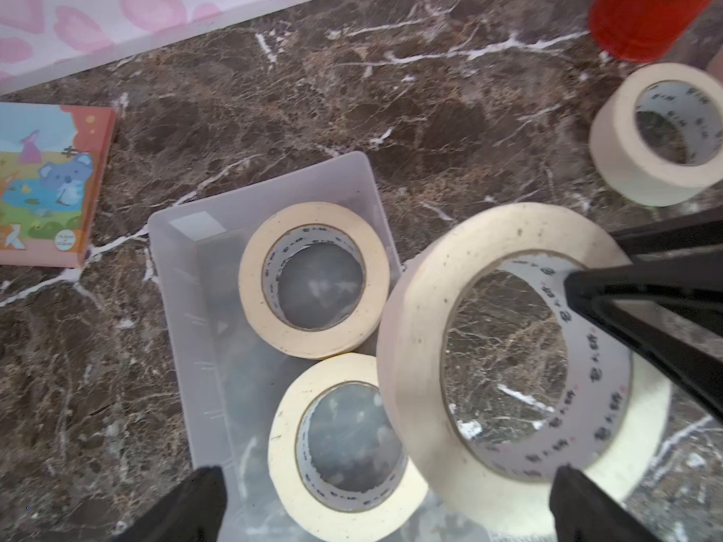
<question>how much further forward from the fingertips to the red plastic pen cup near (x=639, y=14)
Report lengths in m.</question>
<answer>0.332m</answer>
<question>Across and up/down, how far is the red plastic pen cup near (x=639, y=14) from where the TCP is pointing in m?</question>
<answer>right by 0.234m / up by 0.157m</answer>
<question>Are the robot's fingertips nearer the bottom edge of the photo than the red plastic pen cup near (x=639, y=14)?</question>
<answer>yes</answer>
